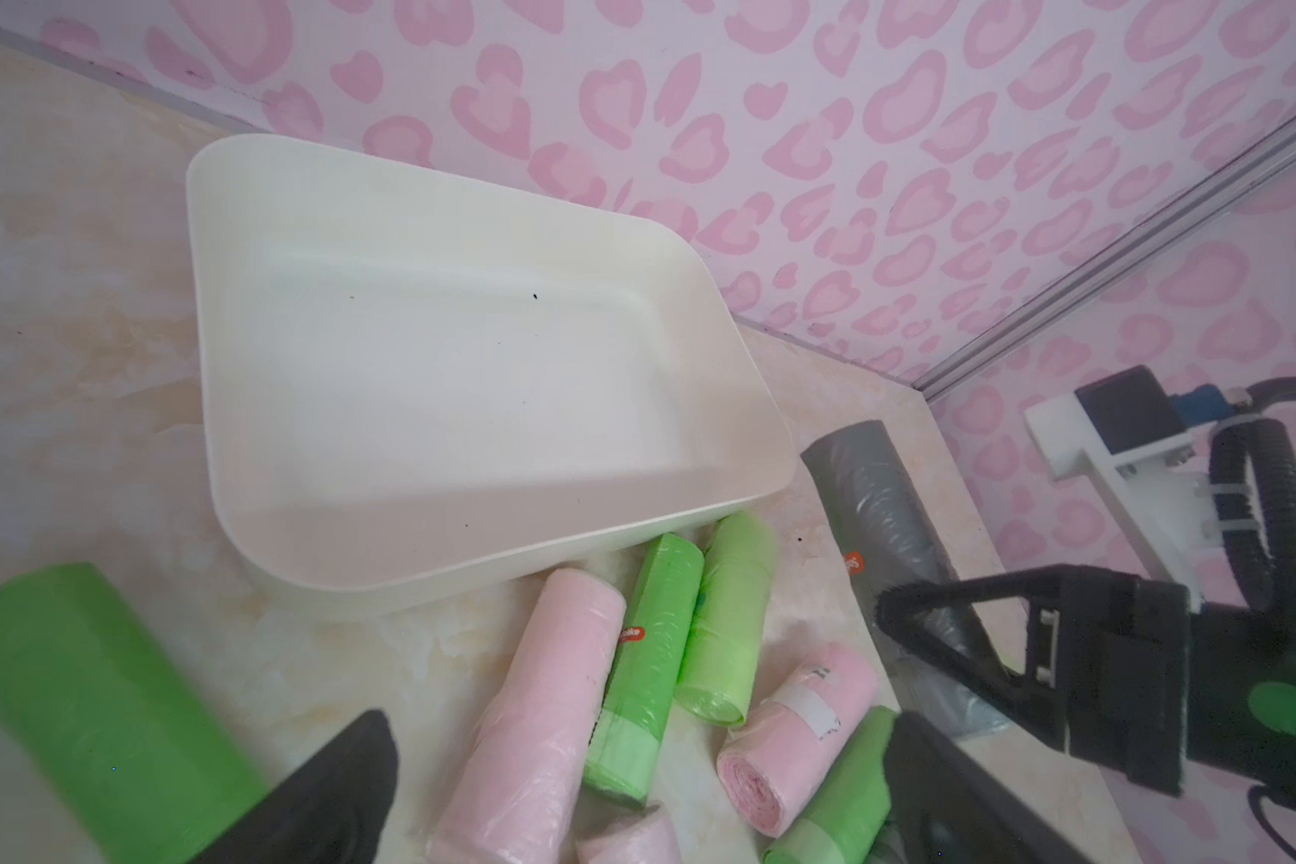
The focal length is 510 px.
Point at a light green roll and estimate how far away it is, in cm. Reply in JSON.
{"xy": [723, 648], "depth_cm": 31.6}
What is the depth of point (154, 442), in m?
0.255
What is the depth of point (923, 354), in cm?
76.5
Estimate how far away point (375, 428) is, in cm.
31.4
